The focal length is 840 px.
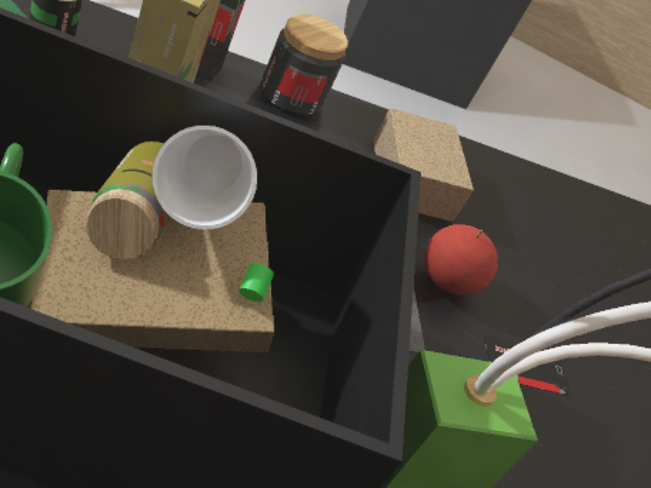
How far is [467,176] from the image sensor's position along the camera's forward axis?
98.9 cm

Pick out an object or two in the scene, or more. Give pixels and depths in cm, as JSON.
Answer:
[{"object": "box", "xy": [430, 157], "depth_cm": 98.8}, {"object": "cup", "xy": [204, 177], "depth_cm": 71.5}, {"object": "jar", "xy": [304, 64], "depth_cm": 99.1}]

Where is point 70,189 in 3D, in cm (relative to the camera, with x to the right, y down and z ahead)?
(-24.8, -5.3, 79.7)

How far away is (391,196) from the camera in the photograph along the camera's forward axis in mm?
754

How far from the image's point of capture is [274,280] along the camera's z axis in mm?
825

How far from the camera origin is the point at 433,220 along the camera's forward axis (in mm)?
997

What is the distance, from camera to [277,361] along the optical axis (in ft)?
2.478

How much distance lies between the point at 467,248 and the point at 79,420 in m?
0.463

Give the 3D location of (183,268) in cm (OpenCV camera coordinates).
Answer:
(-11.4, 2.0, 66.6)

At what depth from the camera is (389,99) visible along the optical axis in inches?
95.75

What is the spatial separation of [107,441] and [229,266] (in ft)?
0.599

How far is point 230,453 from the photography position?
0.538m

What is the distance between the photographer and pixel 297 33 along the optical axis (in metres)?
0.987
